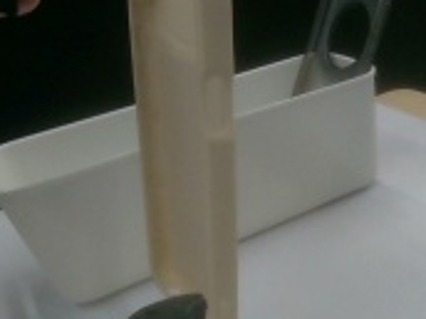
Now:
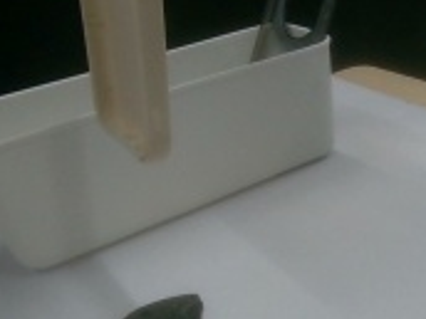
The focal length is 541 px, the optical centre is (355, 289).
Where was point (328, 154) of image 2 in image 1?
[369, 185]
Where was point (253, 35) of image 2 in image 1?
[296, 65]
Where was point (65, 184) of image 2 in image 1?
[108, 219]
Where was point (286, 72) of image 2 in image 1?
[328, 105]
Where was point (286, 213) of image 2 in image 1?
[325, 247]
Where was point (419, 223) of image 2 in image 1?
out of view
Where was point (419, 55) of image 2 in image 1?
out of view
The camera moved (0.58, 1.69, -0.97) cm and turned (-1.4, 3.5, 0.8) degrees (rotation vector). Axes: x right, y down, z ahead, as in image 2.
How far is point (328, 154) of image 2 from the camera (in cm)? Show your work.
In image 1: (369, 185)
Lens distortion: small
Without the rotation = (369, 185) rotated by (1.4, -3.5, -0.8) degrees = (334, 171)
Parallax in y = 171 - 154 = 17 px
Pixels from centre = 171 - 289 = -118 px
Depth = (focal length * move down - pixels from centre * move ahead) / parallax = (541 * 1.69 - (-118) * (-0.97)) / 17 = (914.29 - 114.46) / 17 = 799.83 / 17 = 47.0 cm
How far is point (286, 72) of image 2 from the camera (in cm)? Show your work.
In image 1: (328, 105)
Lens distortion: small
Without the rotation = (328, 105) rotated by (1.4, -3.5, -0.8) degrees = (292, 90)
Parallax in y = 90 - 72 = 18 px
Pixels from centre = 90 - 289 = -199 px
Depth = (focal length * move down - pixels from centre * move ahead) / parallax = (541 * 1.69 - (-199) * (-0.97)) / 18 = (914.29 - 193.03) / 18 = 721.26 / 18 = 40.1 cm
